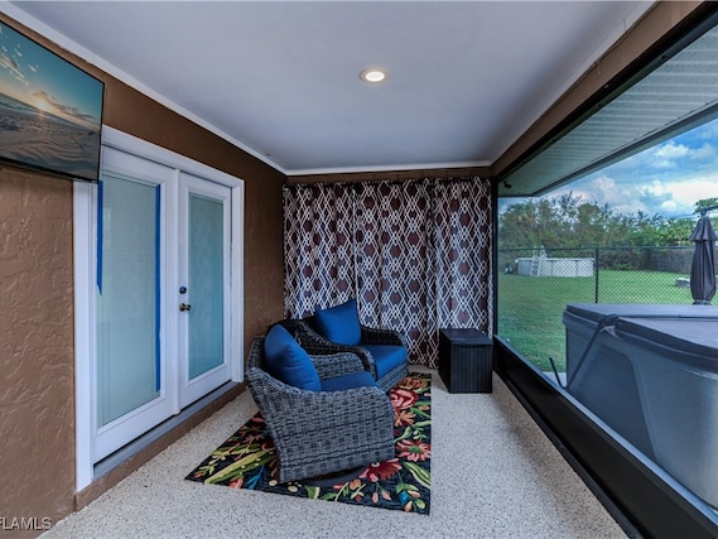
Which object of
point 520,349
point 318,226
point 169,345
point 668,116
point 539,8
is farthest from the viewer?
point 318,226

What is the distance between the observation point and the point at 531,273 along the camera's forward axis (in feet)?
10.5

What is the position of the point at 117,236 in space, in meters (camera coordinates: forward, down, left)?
(2.23, -0.21, 1.54)

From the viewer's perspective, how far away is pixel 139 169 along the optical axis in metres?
2.32

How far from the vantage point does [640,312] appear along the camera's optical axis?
1.89m

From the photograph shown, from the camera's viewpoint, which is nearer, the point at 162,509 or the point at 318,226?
the point at 162,509

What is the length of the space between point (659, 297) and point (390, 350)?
2127 mm

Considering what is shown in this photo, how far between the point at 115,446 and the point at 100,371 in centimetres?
49

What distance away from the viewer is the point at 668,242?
1.67 m

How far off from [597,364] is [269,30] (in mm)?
2788

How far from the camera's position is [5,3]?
1.53 m

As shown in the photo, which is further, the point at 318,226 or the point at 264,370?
the point at 318,226

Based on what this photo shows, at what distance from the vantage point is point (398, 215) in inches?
163

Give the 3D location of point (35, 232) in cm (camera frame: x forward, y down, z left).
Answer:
(167, -17, 154)

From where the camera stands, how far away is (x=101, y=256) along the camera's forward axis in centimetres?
211

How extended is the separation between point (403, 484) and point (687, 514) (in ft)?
4.20

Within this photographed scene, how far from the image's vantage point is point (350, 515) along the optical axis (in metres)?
1.77

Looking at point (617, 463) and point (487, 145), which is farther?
point (487, 145)

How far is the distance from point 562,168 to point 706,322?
1.68 m

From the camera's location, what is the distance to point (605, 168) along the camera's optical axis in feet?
7.19

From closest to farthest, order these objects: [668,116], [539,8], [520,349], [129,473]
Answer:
[539,8]
[668,116]
[129,473]
[520,349]

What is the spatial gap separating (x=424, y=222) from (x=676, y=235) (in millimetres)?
2614

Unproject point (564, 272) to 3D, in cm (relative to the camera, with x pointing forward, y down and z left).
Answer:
(269, 2, -166)
